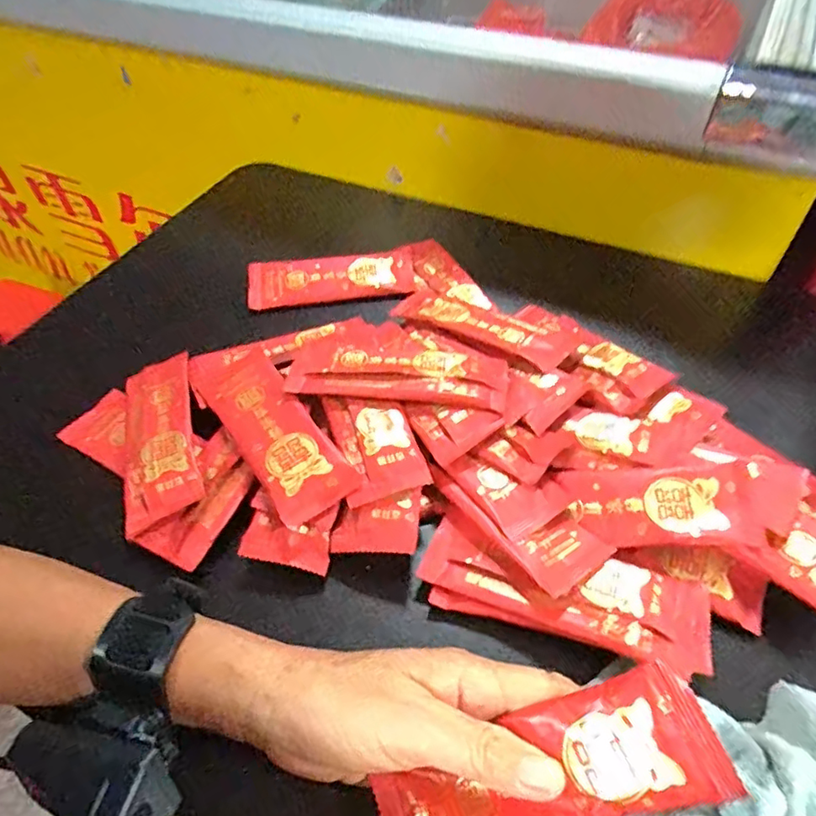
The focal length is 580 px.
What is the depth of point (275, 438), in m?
0.35
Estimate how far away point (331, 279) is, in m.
0.48
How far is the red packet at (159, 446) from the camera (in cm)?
37.1
